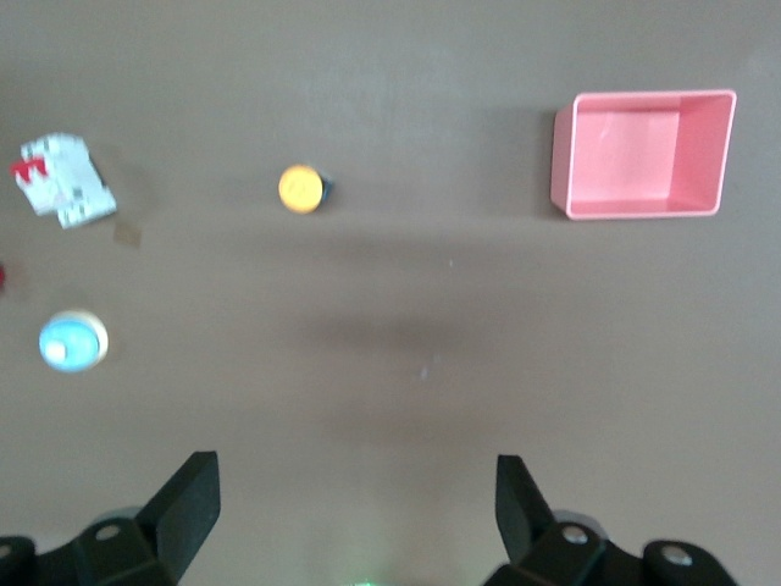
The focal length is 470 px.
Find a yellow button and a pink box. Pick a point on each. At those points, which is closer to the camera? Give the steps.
Yellow button: at (299, 182), depth: about 41.9 cm
Pink box: at (636, 153), depth: about 49.1 cm
Comparison: 41.9 < 49.1
Closer: yellow button
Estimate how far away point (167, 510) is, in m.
0.114
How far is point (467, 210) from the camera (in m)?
0.507
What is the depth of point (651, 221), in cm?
51.2
